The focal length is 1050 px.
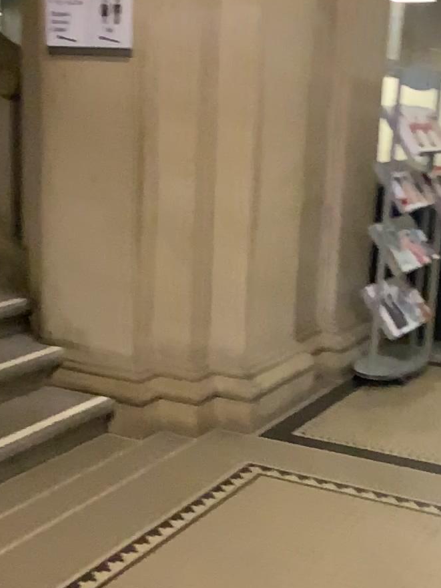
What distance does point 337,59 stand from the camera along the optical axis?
4908 millimetres

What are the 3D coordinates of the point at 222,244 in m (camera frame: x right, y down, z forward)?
(0.01, -0.21, 4.59)

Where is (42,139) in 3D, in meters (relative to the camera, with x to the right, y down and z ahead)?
(-0.77, -0.66, 4.54)

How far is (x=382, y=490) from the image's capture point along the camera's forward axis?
406cm

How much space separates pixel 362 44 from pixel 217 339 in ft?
5.06

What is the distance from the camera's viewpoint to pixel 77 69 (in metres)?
4.41

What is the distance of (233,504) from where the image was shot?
383 cm

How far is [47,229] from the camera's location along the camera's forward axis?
4600 millimetres

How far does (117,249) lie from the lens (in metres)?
4.54

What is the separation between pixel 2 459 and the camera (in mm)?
3967

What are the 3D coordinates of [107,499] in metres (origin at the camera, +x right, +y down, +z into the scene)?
(-0.41, 0.75, 3.80)

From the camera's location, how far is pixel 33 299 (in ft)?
15.8

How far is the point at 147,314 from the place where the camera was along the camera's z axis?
15.2 feet
